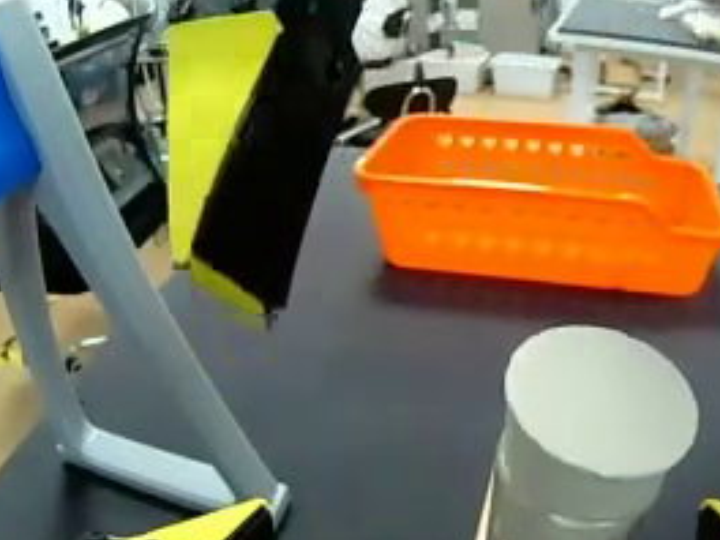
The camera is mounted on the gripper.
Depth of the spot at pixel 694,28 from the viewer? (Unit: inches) 57.9 in
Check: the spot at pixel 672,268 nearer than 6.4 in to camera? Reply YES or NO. NO
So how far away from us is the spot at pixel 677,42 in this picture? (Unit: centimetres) 142.0 cm
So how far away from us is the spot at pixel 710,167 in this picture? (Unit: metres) 2.434 m
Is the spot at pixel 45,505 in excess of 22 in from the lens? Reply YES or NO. NO
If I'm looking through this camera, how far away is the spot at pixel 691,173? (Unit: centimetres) 45.9 cm
